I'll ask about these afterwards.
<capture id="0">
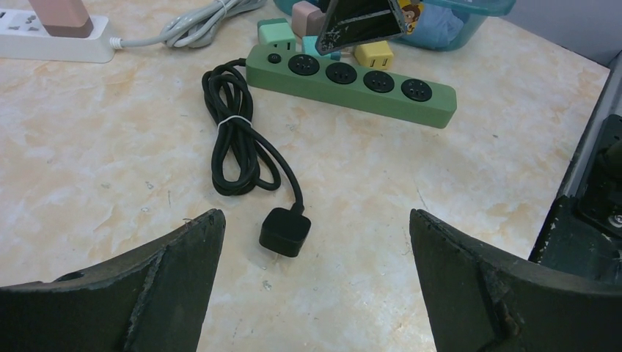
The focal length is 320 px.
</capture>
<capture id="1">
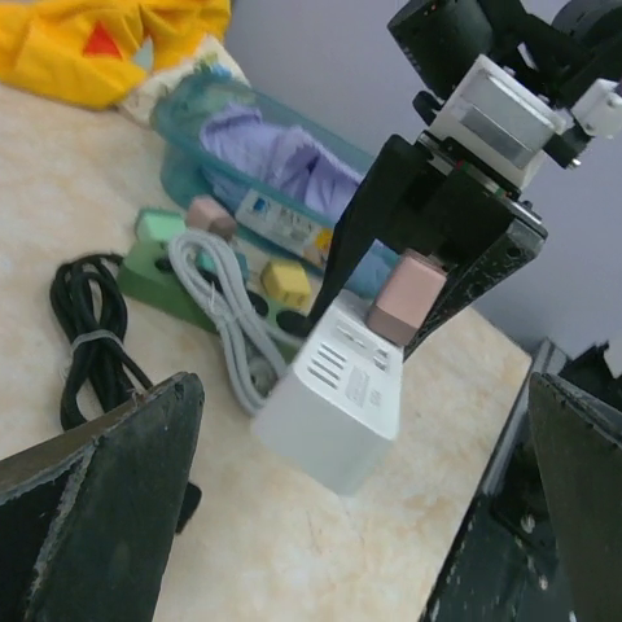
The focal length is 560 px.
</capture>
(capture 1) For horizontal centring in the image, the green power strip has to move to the right.
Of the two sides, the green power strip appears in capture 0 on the right.
